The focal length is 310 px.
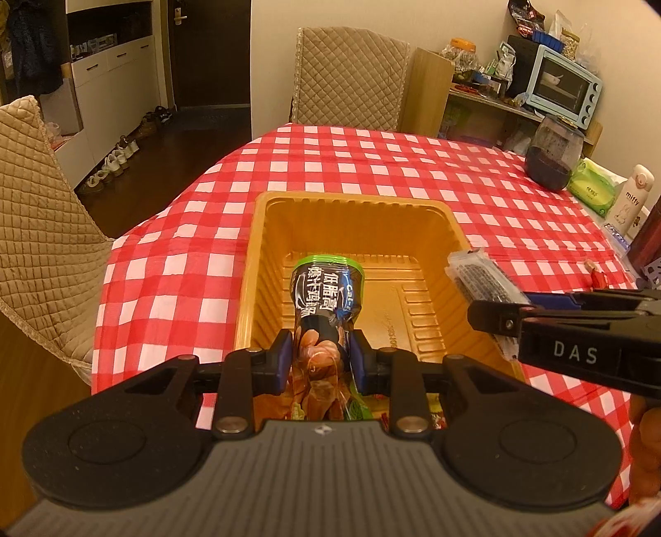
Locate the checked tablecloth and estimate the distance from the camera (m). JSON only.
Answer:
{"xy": [372, 165], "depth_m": 0.505}

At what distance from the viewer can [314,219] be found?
32.8 cm

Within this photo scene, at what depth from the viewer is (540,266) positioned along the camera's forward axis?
1.219ft

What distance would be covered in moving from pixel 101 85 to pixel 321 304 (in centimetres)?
243.5

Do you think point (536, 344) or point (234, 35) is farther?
point (234, 35)

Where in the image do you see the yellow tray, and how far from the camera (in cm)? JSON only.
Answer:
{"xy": [264, 264], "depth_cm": 26.6}

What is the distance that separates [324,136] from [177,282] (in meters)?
0.423

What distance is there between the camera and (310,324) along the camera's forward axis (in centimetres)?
15.2

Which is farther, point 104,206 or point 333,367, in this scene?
point 104,206

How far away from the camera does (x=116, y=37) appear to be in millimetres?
1588

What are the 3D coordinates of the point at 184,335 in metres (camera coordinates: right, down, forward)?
(-0.129, 0.070, 0.265)

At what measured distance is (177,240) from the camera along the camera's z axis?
341 mm

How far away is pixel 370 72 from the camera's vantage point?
1014 millimetres

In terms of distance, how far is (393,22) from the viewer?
3.336 feet

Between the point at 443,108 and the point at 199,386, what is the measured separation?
45.51 inches

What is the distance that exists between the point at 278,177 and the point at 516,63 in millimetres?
1297

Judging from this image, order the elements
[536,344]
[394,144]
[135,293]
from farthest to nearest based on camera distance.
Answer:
1. [394,144]
2. [135,293]
3. [536,344]

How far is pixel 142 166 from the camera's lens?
188.6 centimetres

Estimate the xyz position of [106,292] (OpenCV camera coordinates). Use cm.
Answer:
(-26.0, 3.9, 30.6)
